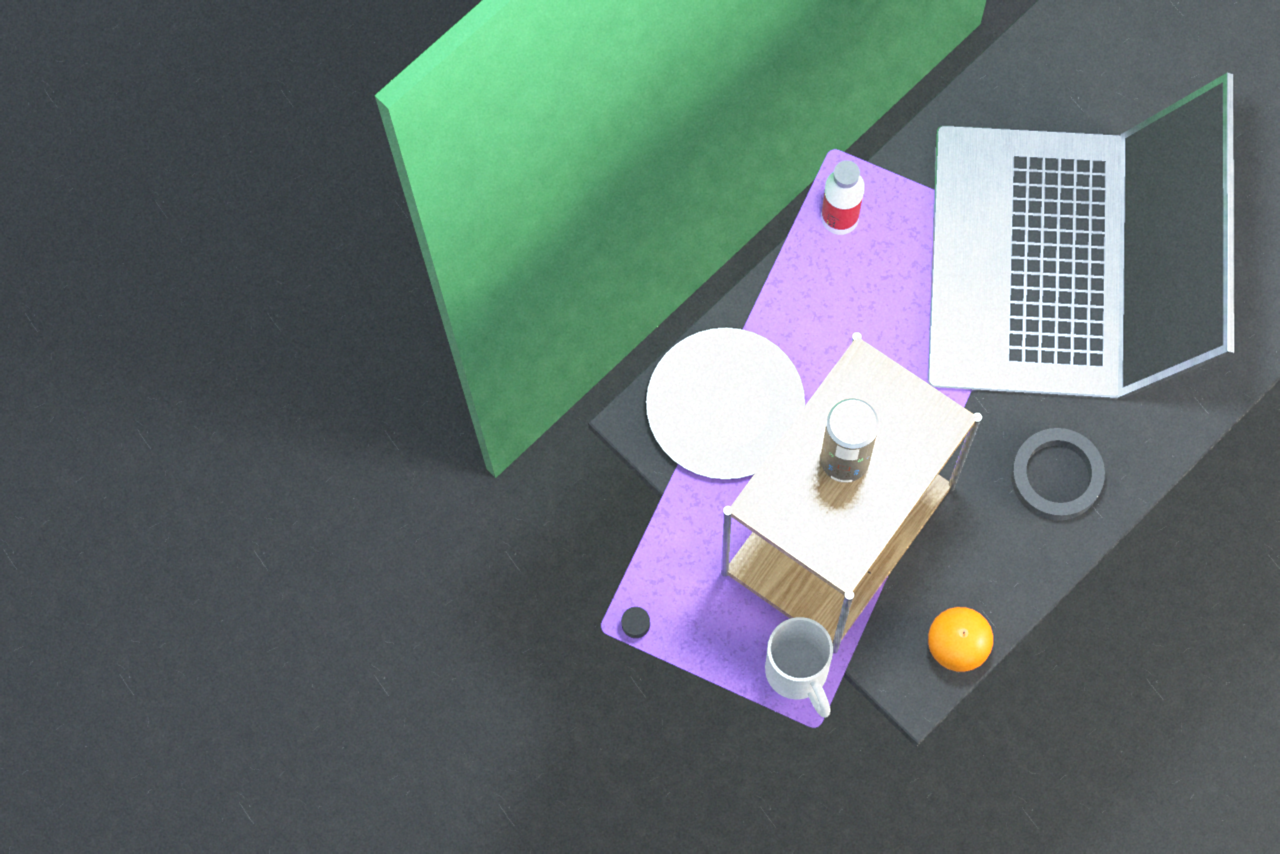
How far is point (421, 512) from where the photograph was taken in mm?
3691

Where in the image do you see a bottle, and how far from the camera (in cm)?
(842, 198), 282.3 cm

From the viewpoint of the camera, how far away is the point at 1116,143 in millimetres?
2936

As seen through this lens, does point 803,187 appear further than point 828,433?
Yes

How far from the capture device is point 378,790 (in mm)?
3568

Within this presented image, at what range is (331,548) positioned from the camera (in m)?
3.677

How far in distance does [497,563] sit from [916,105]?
3.279 ft

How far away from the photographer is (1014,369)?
2.855 metres

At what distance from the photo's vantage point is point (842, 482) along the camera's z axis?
8.336ft

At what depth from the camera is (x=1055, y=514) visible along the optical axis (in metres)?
2.790

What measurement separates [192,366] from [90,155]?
403 millimetres

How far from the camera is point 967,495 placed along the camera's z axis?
2824mm

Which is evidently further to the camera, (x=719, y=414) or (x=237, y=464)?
(x=237, y=464)

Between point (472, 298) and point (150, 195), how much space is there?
3.393 ft

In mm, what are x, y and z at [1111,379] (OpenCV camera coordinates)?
(556, -56, 2848)

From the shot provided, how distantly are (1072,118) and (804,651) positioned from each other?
29.39 inches

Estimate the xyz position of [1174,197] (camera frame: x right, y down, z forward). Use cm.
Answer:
(62.2, -26.7, 281.0)

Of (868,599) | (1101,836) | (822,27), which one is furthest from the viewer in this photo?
(1101,836)
